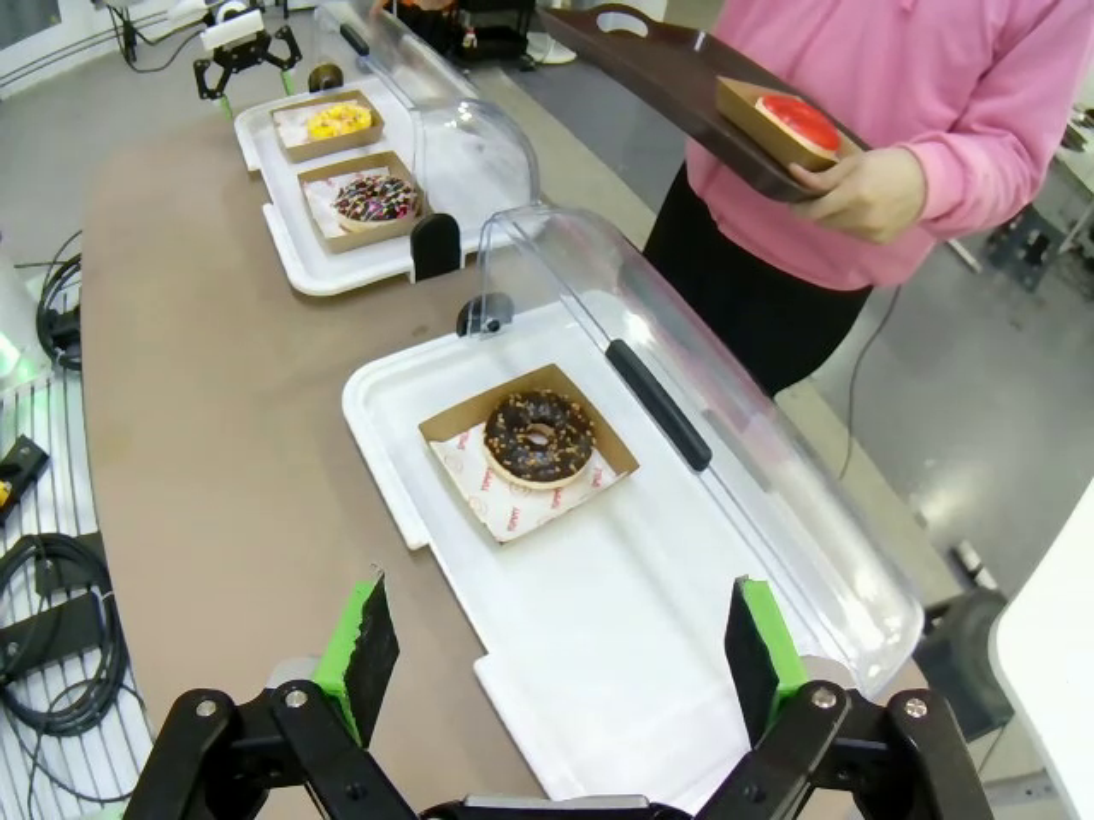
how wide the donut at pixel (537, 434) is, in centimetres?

Roughly 9.2cm.

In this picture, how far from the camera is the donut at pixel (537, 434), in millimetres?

Its depth is about 524mm.

